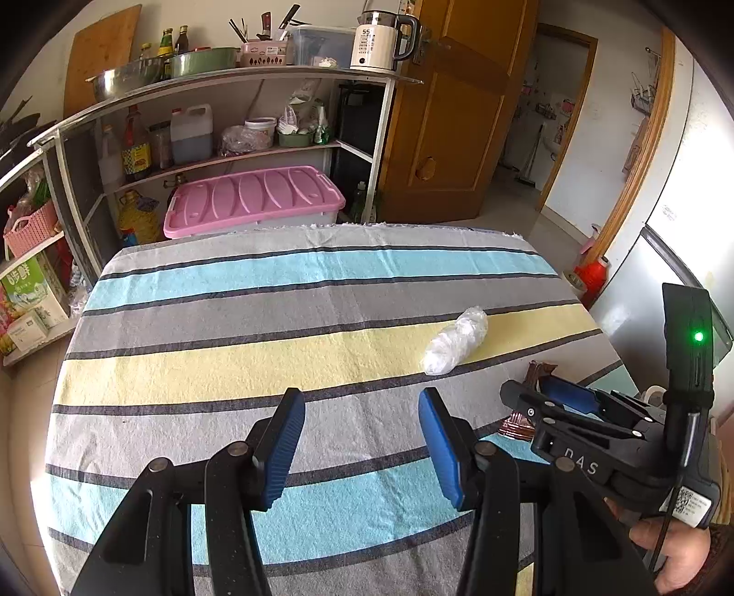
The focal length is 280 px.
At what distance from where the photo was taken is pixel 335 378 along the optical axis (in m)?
0.185

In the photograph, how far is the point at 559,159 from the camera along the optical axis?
5.726 feet

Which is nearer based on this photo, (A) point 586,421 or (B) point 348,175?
(A) point 586,421

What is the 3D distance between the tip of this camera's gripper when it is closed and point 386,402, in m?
0.054

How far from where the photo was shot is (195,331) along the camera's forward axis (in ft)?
0.624

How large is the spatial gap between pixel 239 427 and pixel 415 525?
0.118m

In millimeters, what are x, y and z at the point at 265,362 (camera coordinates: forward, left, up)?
(185, 68, -29)

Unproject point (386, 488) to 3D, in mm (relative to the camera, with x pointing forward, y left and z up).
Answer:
(141, -12, -96)

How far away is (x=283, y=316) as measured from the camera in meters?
0.214

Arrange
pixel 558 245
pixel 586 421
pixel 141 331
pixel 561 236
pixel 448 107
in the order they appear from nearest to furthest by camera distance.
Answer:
pixel 586 421, pixel 141 331, pixel 448 107, pixel 558 245, pixel 561 236

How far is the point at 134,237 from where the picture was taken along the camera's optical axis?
0.769 meters

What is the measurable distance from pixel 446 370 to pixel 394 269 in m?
0.123

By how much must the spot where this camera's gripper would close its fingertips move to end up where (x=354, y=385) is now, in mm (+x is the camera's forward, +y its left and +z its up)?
(53, 6, -8)

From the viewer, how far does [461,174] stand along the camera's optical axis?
127.7cm

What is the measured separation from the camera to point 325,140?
993 mm

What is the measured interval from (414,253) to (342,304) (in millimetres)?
117

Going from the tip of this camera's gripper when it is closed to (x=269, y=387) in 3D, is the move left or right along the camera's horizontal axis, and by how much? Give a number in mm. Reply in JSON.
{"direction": "left", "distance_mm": 62}

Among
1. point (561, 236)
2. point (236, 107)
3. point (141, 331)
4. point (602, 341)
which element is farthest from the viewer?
point (561, 236)

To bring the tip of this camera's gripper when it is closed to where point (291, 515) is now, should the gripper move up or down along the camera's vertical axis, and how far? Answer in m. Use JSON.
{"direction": "down", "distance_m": 0.070}

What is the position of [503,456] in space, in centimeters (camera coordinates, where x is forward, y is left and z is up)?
(7.0, -4.2, -4.1)

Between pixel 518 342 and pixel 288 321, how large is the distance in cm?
20.4

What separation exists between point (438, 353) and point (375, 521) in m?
0.118

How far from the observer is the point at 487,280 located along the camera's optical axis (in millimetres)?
290

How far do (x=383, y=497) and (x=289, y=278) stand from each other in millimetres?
192

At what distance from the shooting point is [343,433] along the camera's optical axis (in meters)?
0.161

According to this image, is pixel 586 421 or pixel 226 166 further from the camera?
pixel 226 166

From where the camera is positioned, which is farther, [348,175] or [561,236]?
[561,236]
